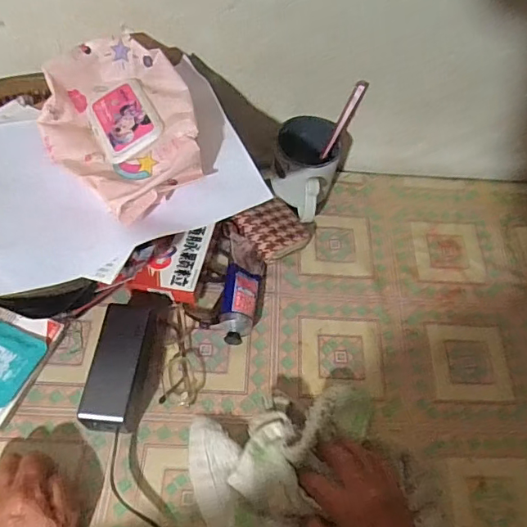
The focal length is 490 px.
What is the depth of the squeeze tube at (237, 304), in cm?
59.0
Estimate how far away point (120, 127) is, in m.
0.468
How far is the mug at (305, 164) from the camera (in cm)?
65.6
